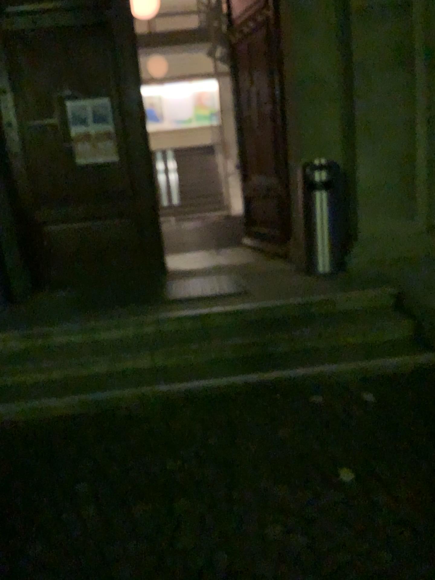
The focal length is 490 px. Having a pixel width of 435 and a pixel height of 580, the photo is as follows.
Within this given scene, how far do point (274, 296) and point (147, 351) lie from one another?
1233 mm

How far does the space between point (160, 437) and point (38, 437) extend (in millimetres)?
765

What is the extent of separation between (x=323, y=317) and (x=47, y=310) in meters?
2.41

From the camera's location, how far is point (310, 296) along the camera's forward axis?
4.20 metres

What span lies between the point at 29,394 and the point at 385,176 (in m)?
3.57

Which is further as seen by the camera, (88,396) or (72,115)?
(72,115)

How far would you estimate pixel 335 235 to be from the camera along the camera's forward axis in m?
4.61

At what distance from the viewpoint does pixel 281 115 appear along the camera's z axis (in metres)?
4.94

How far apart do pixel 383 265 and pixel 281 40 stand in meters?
2.33

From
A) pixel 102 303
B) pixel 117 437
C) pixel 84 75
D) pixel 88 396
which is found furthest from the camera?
pixel 84 75

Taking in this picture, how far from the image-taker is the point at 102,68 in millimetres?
4898

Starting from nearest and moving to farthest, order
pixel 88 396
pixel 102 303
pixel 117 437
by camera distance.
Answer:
pixel 117 437, pixel 88 396, pixel 102 303

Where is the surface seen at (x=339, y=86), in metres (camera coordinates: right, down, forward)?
(1.17, -1.88, 4.68)

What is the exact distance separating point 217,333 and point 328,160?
2127 mm

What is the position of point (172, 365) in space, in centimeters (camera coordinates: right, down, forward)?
(-32, 59, 360)

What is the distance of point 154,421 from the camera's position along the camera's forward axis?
10.2 ft

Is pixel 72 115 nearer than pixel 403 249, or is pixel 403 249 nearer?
pixel 403 249

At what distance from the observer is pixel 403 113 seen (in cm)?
449

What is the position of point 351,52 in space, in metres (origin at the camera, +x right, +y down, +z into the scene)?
(1.23, -2.11, 4.48)

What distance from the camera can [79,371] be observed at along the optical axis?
3600mm

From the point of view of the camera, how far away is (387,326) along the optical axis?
3.74 meters

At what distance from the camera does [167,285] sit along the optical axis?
475 cm
